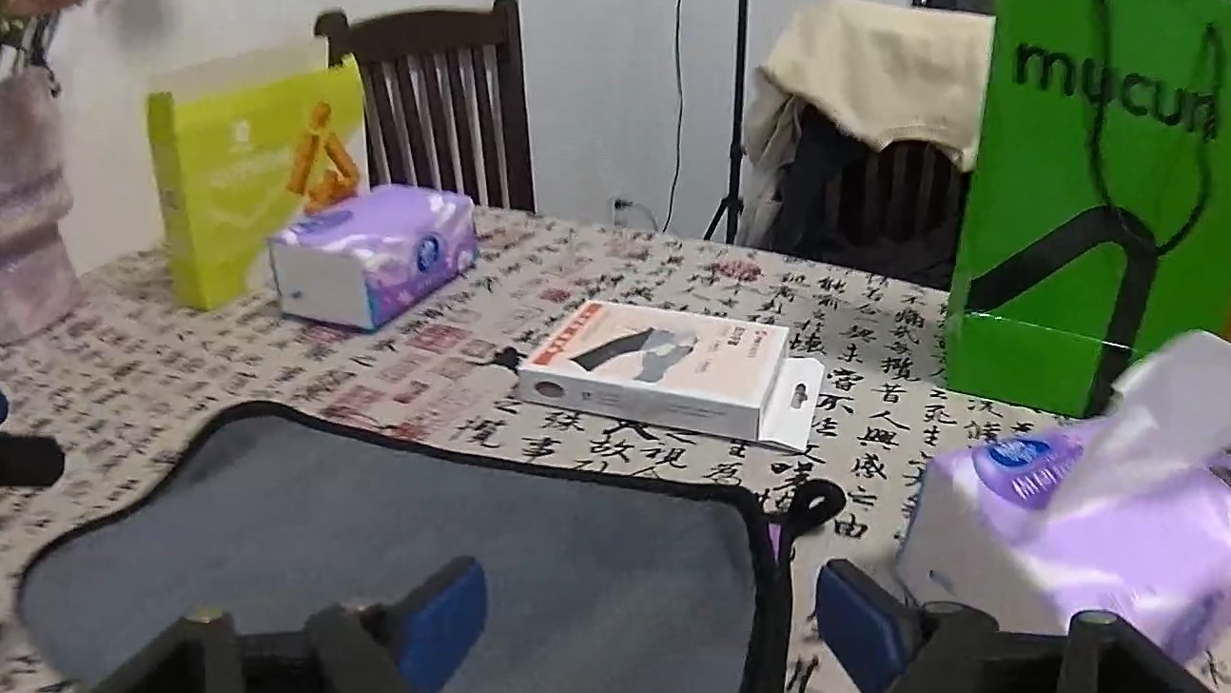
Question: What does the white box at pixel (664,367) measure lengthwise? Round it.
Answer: 16 cm

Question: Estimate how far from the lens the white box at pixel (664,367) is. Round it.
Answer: 38 cm

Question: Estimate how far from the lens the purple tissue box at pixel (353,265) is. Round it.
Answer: 43 cm

